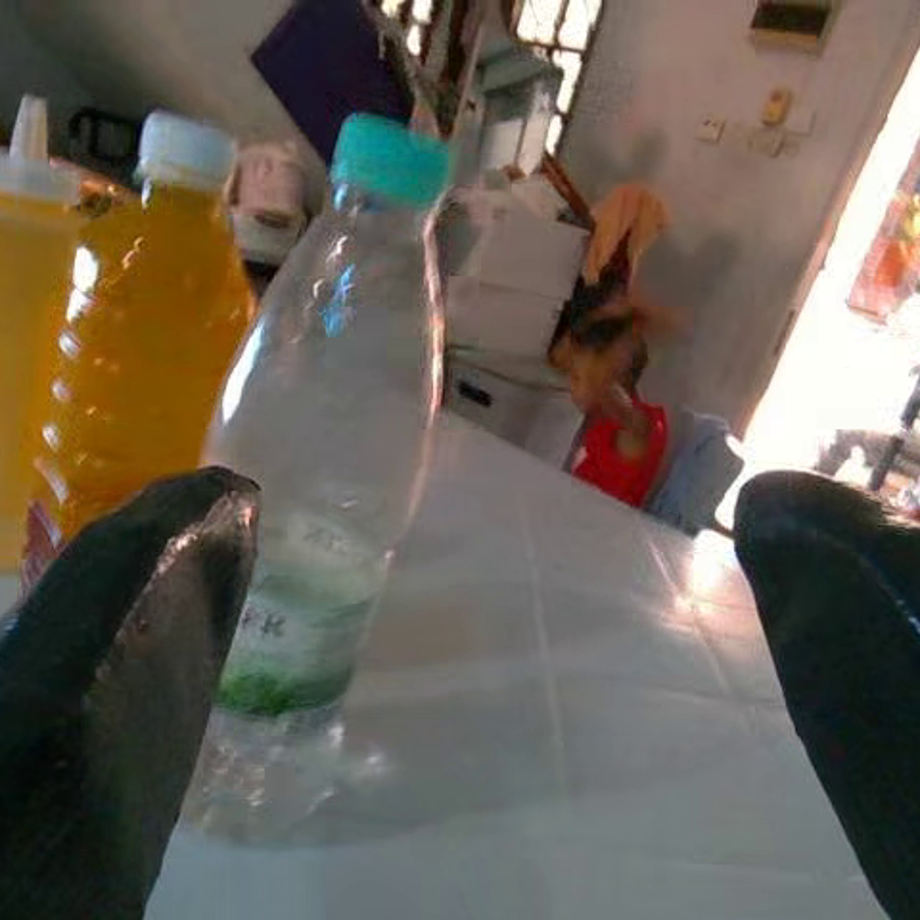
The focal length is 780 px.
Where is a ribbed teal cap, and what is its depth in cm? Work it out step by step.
Position in the image: (399, 163)
Opposite edges: (338, 142), (447, 179)
Apparent span = sqrt((447 - 338)^2 + (179 - 142)^2) = 115 px
Physical span: about 2.9 cm
Depth = focal length * physical span / apparent span = 780 * 2.9 / 115 = 19.7 cm
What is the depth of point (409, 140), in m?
0.191
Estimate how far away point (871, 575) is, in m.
0.073
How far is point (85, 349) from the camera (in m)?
0.243
